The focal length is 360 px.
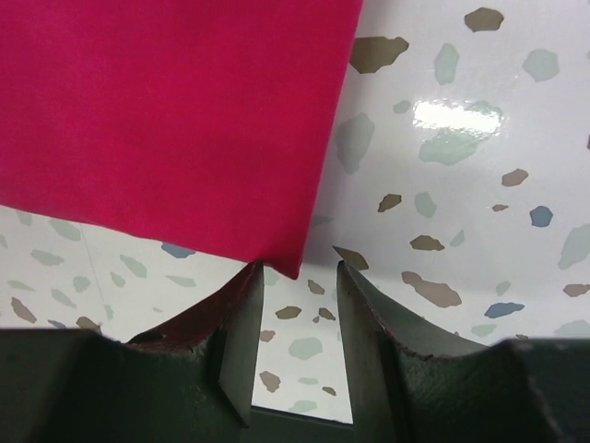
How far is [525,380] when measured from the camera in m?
0.031

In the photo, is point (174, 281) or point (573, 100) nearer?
point (573, 100)

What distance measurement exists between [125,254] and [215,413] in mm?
127

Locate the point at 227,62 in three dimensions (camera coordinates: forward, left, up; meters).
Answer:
(0.110, 0.023, 0.050)

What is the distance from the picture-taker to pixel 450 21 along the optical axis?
10.3 cm

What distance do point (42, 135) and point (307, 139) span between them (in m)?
0.099

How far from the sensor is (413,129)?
0.401ft

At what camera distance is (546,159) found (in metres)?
0.122

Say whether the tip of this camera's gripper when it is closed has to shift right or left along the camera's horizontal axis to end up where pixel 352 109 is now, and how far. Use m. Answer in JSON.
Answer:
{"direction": "right", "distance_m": 0.018}

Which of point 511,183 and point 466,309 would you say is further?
point 466,309

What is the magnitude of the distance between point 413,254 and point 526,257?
4.4 cm

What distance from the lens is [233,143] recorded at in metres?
0.126

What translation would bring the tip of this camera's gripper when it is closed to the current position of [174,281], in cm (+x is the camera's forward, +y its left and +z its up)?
(3.0, 6.2, -0.9)

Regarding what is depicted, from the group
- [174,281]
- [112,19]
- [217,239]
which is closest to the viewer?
[112,19]

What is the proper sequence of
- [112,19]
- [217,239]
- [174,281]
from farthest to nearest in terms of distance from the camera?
[174,281] > [217,239] > [112,19]

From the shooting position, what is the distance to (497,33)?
0.340ft

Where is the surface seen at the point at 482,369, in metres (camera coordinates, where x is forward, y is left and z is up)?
(0.037, -0.018, -0.015)

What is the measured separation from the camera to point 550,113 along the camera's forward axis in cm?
11.4

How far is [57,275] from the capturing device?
18.9 cm

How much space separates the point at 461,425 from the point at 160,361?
0.036 m

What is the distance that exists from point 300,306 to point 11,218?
5.67 inches

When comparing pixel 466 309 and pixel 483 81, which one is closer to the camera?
pixel 483 81

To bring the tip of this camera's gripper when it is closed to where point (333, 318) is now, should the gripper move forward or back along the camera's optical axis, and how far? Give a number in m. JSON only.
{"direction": "forward", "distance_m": 0.029}

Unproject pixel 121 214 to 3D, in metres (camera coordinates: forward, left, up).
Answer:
(0.149, 0.075, 0.005)

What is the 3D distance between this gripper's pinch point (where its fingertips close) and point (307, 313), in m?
0.039

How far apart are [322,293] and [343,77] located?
9.8 cm

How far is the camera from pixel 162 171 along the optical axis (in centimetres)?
13.6
